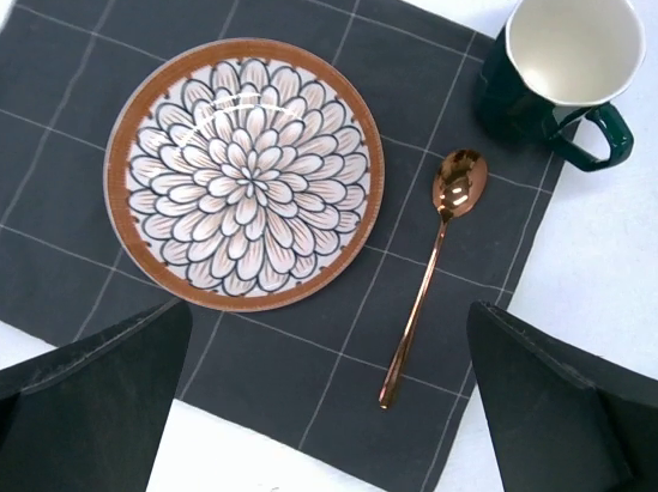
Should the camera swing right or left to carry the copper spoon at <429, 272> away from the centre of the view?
left
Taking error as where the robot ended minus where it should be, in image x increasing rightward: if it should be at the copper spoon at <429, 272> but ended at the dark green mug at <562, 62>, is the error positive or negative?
positive
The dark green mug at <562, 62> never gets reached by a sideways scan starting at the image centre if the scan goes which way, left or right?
left
